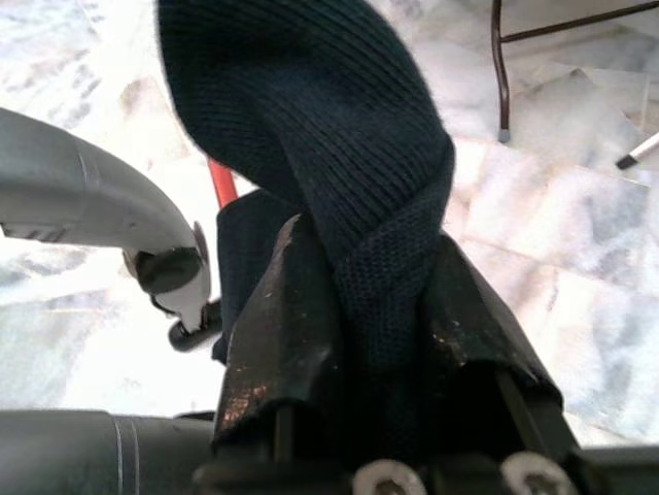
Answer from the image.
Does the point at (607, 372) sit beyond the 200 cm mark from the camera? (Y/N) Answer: N
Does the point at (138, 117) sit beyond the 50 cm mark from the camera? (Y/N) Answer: Y
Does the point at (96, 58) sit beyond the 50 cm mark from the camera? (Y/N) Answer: Y
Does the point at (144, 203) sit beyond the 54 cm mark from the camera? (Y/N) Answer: N
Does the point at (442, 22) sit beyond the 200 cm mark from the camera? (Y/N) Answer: N
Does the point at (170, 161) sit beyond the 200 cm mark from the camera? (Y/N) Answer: N
